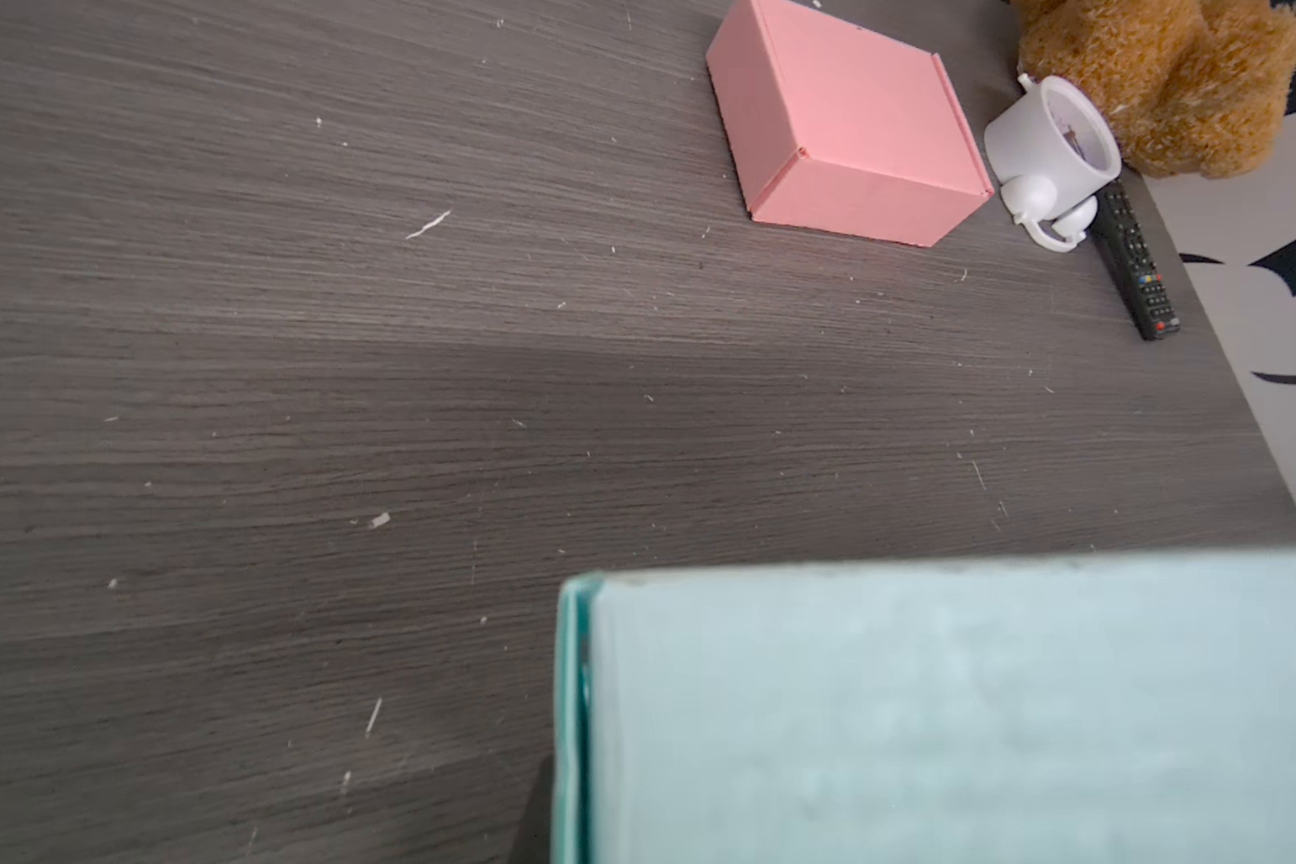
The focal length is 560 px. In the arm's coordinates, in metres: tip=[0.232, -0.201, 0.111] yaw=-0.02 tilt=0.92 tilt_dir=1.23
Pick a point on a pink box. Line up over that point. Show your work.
Pink box: at (844, 118)
Spot straight below the gripper: (464, 755)
Gap right in the picture ≈ 0.164 m
Gap up in the picture ≈ 0.281 m
Picture right, in the arm's axes = (cos(yaw), sin(yaw)) = (cos(-0.02), sin(-0.02)) = (1.000, -0.020)
Picture up, in the arm's axes = (-sin(yaw), cos(yaw)) = (0.020, 1.000)
Move = gap right × picture right + gap up × picture up = 0.164 × (1.000, -0.020) + 0.281 × (0.020, 1.000) = (0.170, 0.278) m
Goal = tip + move = (0.232, -0.201) + (0.170, 0.278) = (0.402, 0.077) m
Distance to move = √(0.170² + 0.278²) = 0.326 m
Lined up before the move (within 0.02 m)? 0.326 ≥ 0.02, so no
